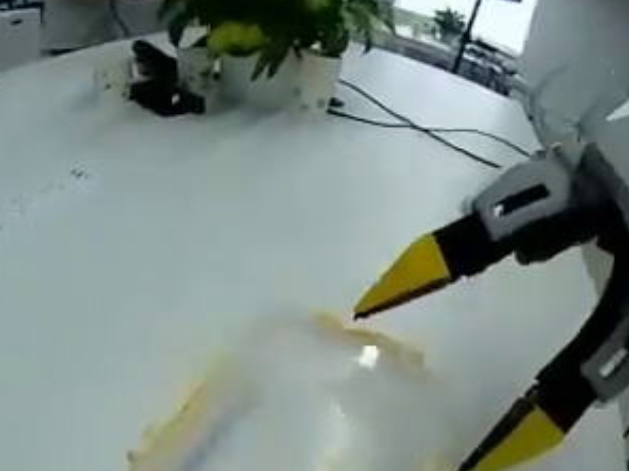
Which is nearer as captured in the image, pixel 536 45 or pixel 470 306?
pixel 470 306

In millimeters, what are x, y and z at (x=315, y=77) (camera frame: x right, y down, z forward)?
(6, -254, 688)

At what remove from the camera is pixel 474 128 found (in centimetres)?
97.6

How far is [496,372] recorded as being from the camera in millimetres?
327

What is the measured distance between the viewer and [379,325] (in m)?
0.341

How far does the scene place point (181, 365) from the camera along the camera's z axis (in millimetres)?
267

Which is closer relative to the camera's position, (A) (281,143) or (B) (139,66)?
(A) (281,143)

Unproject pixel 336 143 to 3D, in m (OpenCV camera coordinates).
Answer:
(0.034, -0.136, 0.653)

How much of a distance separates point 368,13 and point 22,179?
0.550m

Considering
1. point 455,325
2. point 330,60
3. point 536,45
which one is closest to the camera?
point 455,325

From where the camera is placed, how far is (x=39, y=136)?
51.7cm

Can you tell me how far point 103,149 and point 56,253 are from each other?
21.9cm

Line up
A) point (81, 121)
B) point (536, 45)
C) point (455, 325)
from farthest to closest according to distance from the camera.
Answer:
point (536, 45)
point (81, 121)
point (455, 325)

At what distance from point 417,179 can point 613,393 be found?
48.1 centimetres

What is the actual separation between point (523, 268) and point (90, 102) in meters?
0.669

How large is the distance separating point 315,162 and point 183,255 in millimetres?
266

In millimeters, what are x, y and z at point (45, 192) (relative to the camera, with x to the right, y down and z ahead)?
(-272, -57, 405)

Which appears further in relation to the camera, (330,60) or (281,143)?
(330,60)

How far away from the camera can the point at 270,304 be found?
0.333 m

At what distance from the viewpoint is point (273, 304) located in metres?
0.334

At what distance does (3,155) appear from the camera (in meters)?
0.462

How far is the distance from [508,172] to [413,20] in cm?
509.7

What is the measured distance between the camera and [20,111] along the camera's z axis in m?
0.594
